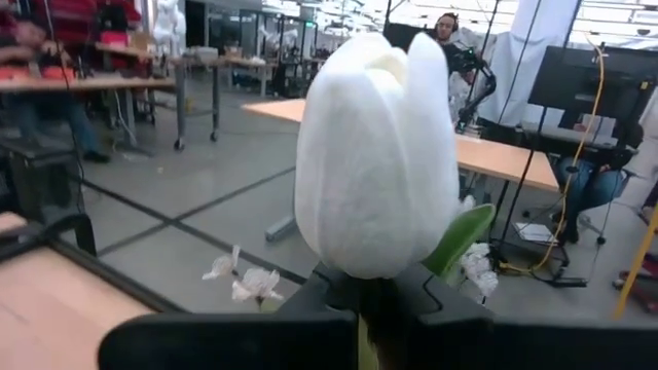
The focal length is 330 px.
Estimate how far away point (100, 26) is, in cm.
348.6
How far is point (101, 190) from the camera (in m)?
2.503
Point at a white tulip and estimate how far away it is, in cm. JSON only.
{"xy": [377, 206], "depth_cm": 7.2}
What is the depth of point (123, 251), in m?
1.910
